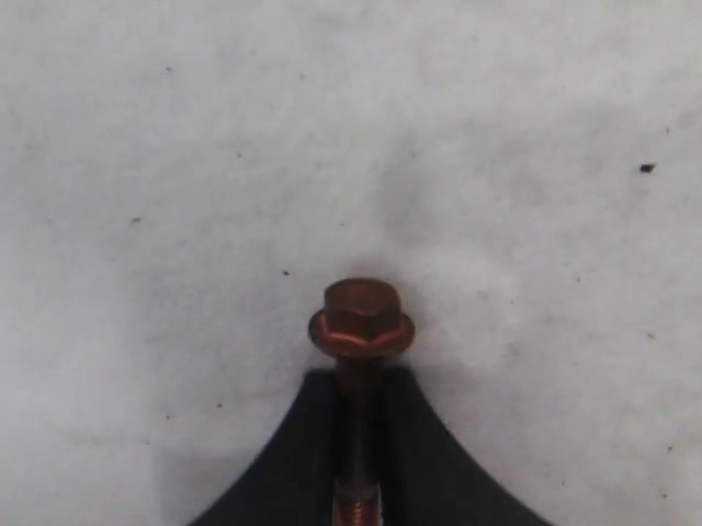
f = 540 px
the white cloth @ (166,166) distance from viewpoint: 102 mm
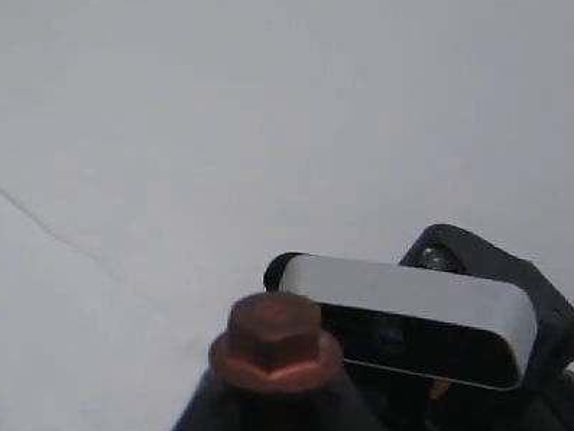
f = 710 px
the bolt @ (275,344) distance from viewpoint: 98 mm
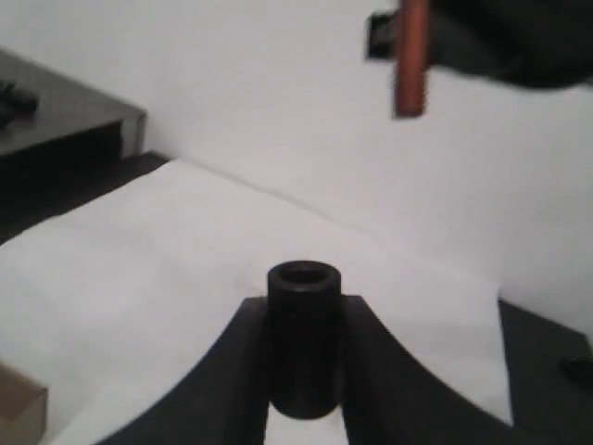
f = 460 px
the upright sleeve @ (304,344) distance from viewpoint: 103 mm
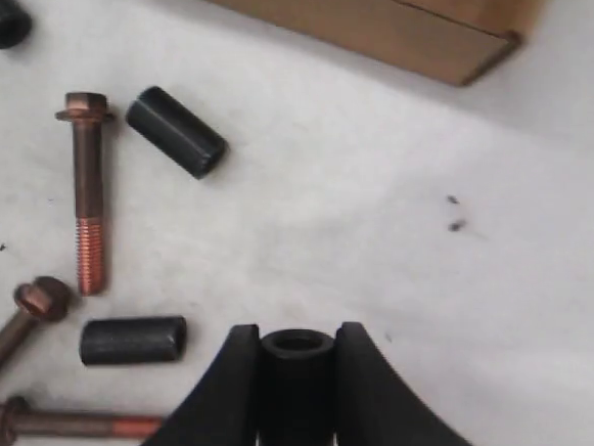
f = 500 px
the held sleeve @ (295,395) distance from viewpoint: 101 mm
